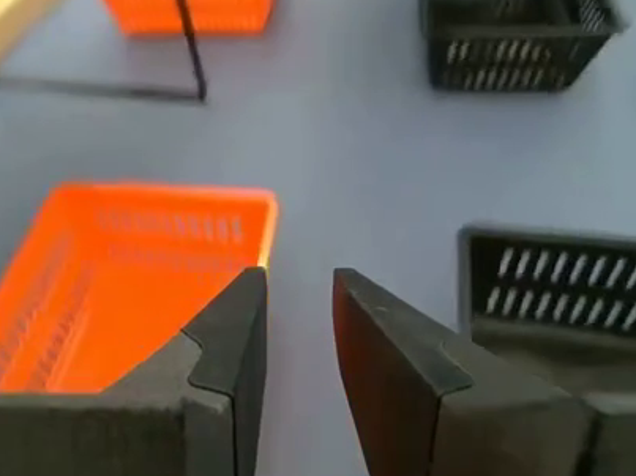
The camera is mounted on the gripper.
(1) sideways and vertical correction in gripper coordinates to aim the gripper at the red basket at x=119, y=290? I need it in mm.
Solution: left by 81 mm, down by 81 mm
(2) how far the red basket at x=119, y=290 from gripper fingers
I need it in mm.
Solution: 186 mm
